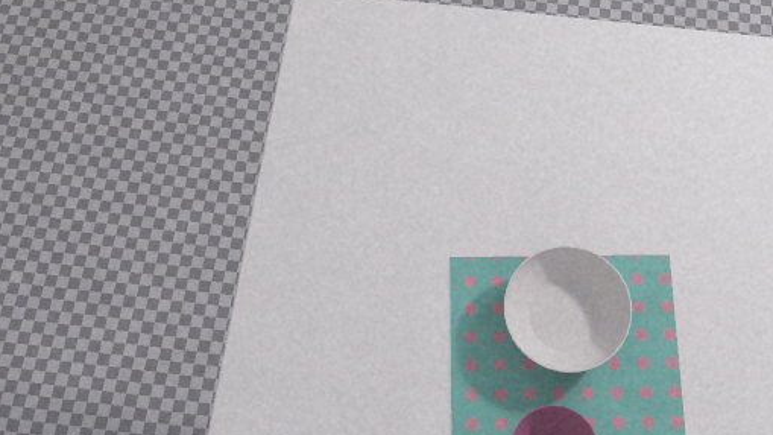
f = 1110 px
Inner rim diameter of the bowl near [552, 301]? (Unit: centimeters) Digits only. 12.2
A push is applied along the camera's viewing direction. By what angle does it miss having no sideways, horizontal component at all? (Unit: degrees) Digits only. 19
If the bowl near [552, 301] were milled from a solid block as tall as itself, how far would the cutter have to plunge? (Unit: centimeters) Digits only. 3.2
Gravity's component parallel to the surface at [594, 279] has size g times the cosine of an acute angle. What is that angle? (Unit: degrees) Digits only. 50
